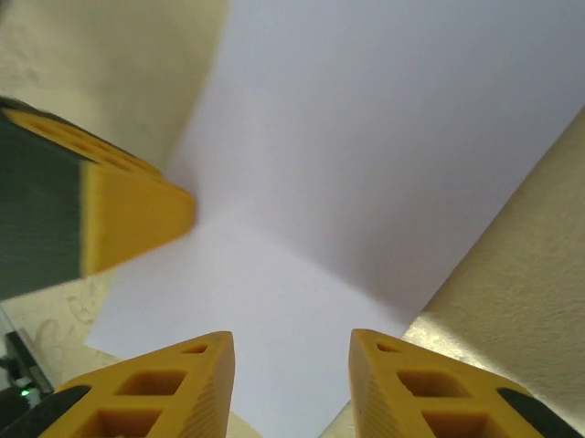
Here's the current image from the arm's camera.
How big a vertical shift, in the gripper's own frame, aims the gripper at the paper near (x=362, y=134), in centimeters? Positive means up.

4.7

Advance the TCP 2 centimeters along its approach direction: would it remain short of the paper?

Yes

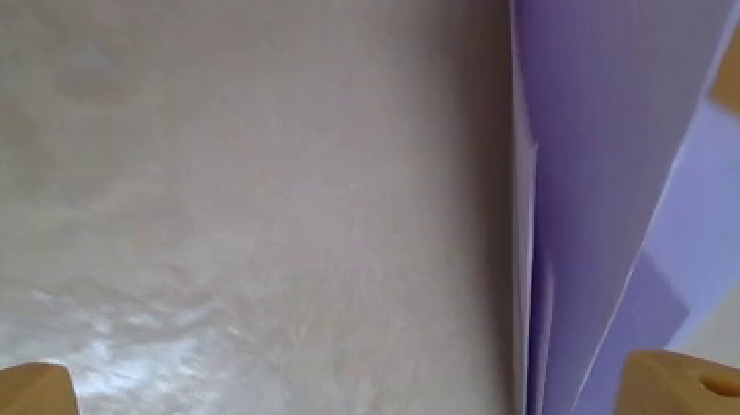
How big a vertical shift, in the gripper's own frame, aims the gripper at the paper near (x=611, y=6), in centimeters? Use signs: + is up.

2.5

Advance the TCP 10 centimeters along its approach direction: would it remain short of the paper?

No

